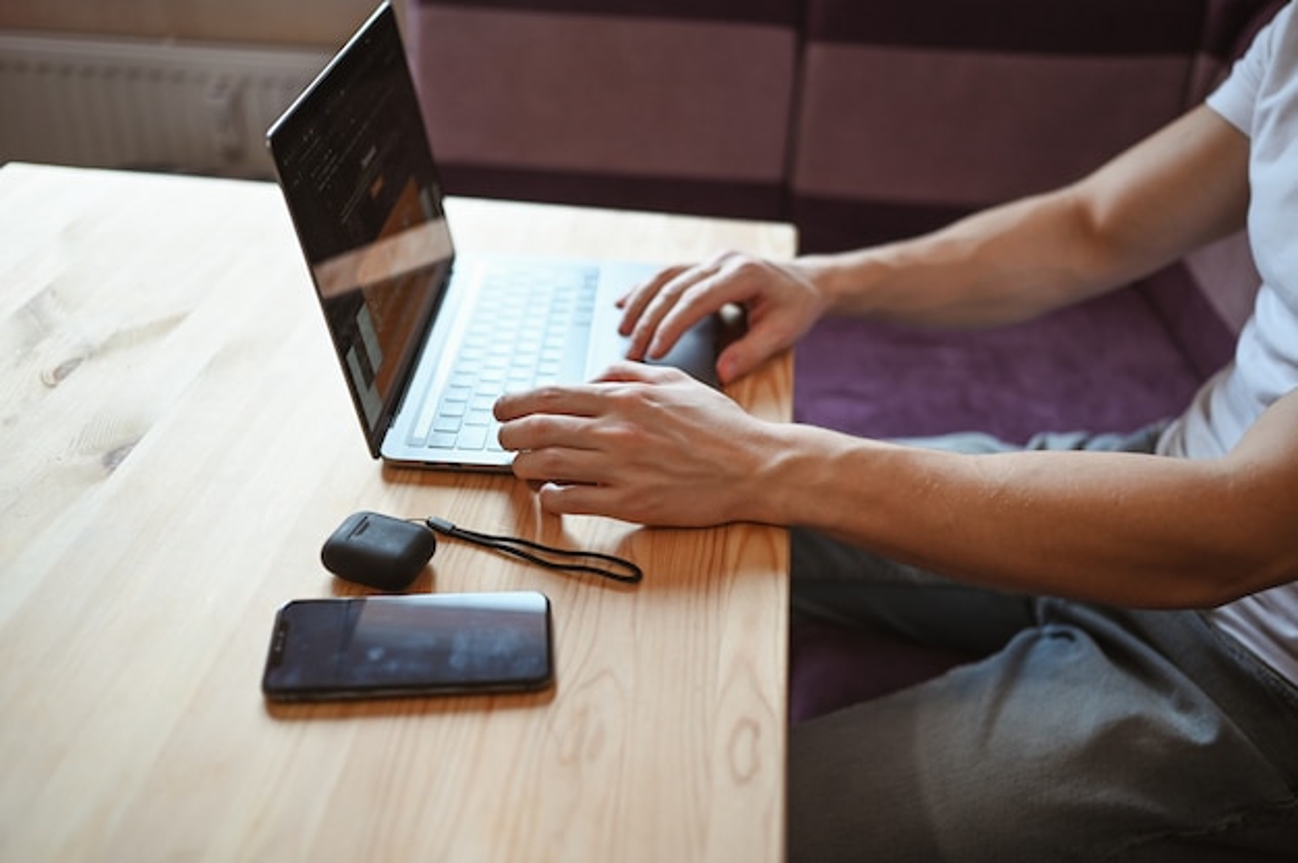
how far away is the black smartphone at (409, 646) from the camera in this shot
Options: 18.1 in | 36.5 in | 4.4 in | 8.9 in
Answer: 36.5 in
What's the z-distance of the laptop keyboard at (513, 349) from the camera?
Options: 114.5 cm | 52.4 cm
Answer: 114.5 cm
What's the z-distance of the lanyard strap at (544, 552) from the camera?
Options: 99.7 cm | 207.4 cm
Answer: 99.7 cm
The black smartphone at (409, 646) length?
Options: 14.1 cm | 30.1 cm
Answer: 14.1 cm
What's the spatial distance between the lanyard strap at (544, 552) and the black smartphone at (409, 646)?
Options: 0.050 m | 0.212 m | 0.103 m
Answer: 0.103 m
